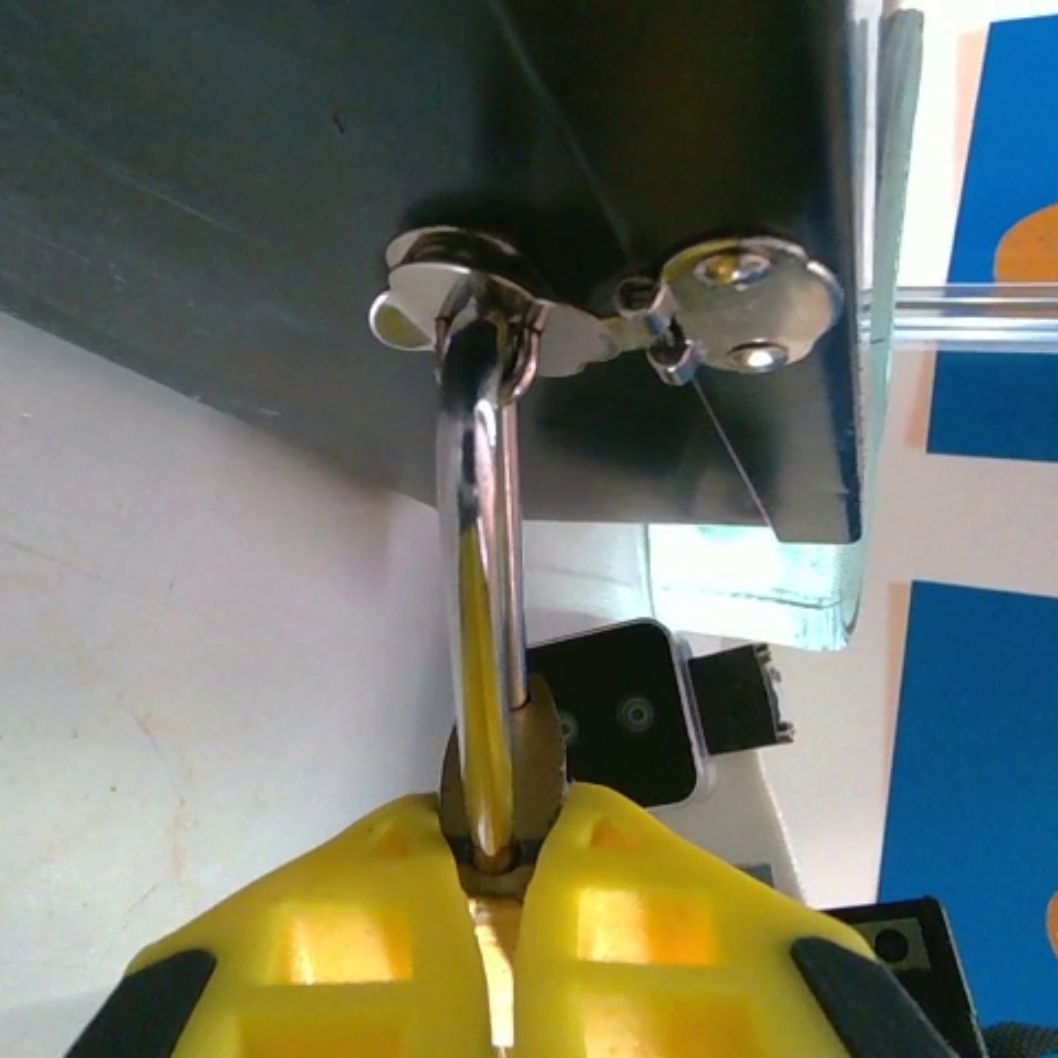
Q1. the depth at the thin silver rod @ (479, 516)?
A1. 71 millimetres

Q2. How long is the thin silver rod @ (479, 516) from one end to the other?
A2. 49 millimetres

